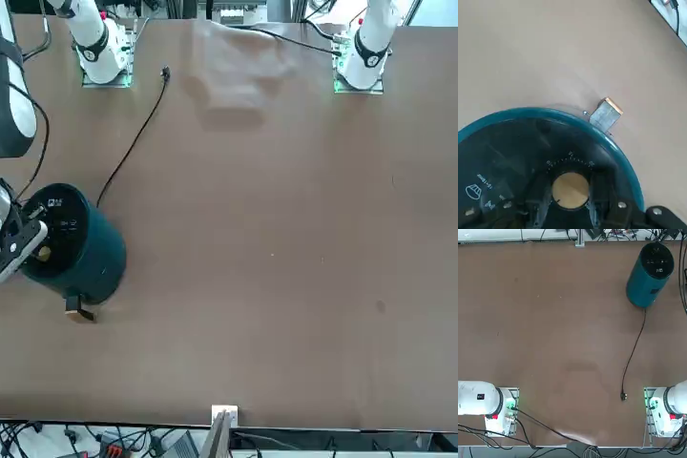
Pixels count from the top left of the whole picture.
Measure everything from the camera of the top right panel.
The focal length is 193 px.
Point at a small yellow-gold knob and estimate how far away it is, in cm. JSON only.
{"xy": [570, 190], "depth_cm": 15.3}
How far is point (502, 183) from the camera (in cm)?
17.0
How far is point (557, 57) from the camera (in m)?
0.419
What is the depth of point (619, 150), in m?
0.178
